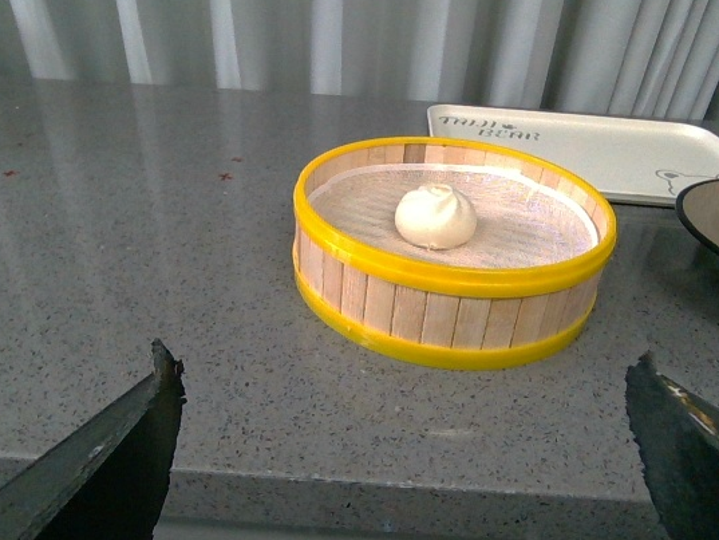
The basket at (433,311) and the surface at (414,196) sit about 113 millimeters from each other.
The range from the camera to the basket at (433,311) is 294 millimeters.
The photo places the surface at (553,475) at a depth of 256 millimeters.
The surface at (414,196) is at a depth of 379 millimeters.
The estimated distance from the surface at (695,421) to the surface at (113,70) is 919 millimeters.
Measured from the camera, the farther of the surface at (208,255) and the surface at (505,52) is the surface at (505,52).
